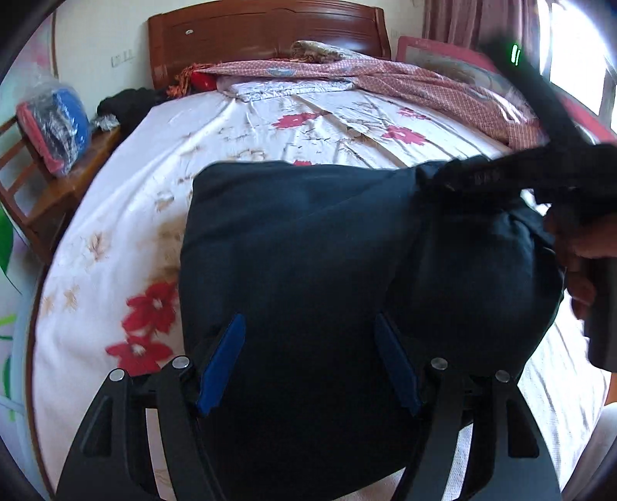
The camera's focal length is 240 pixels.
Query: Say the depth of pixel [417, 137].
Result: Close to 39.4 cm.
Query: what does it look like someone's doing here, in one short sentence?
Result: someone seems to be handling a dark piece of fabric over a bed with hand-held grippers, maybe to fold it.
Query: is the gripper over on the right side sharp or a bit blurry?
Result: a bit blurry
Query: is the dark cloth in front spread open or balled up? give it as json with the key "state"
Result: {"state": "spread open"}
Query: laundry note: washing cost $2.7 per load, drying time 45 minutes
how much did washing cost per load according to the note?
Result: $2.7 per load
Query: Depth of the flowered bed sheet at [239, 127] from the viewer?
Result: Somewhere near 40.8 cm.
